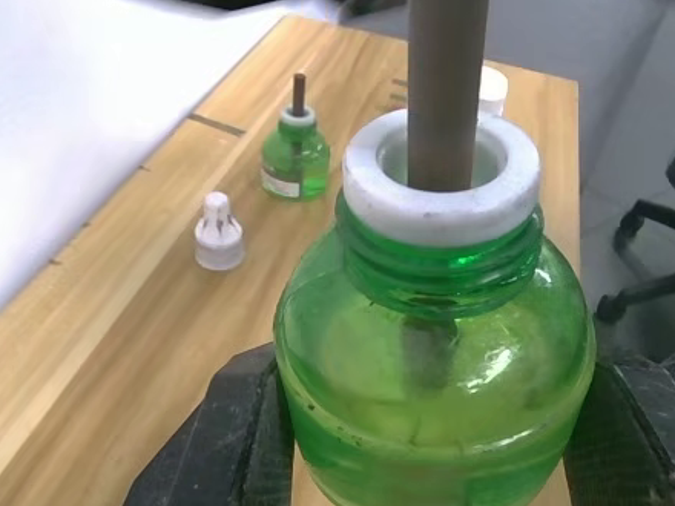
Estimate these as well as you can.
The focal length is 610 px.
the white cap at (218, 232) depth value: 33 cm
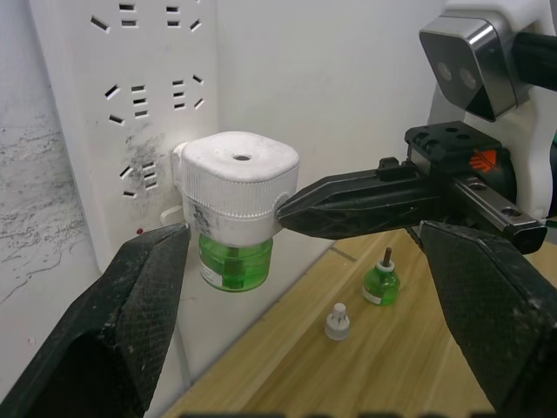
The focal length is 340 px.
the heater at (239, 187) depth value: 15 cm
